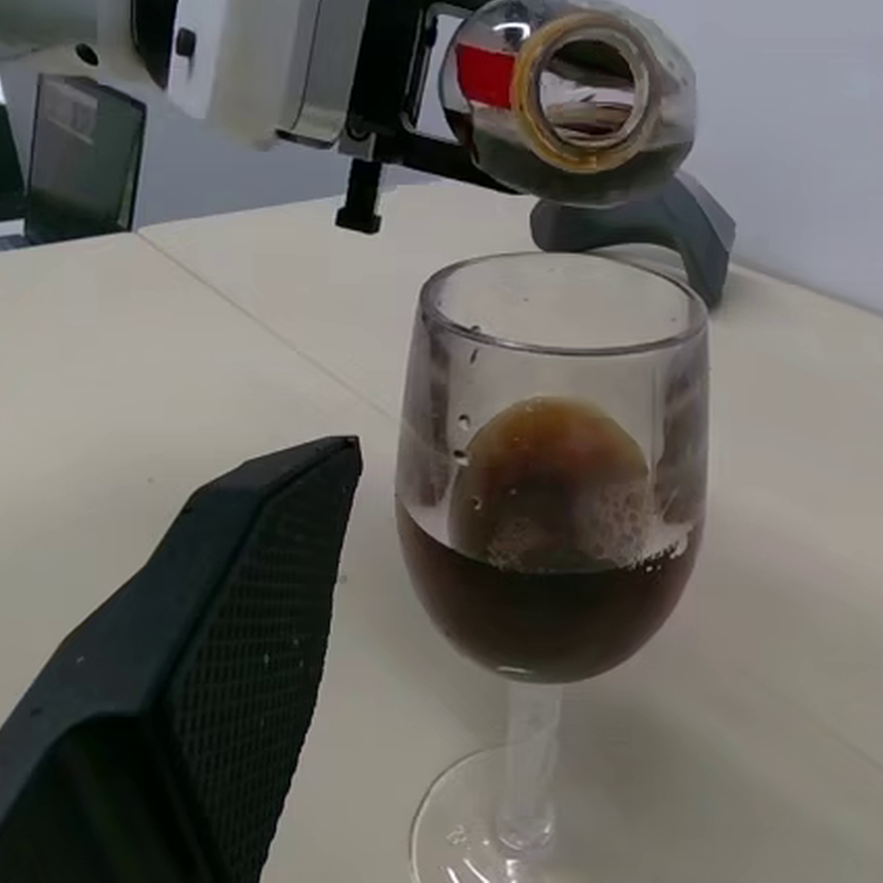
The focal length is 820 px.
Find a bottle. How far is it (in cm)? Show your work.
Position in the image: (537, 119)
Edge pixels: (445, 59), (693, 136)
Size in the image = √((693 - 445)² + (136 - 59)²) = 260 px
Physical size ≈ 5.8 cm
Distance from the camera = focal length · physical size / size in the image = 820 · 5.8 / 260 = 18.3 cm
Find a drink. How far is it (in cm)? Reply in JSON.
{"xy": [555, 572], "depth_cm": 16.4}
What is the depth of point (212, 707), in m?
0.062
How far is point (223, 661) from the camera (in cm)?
6.4
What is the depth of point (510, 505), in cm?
16.3
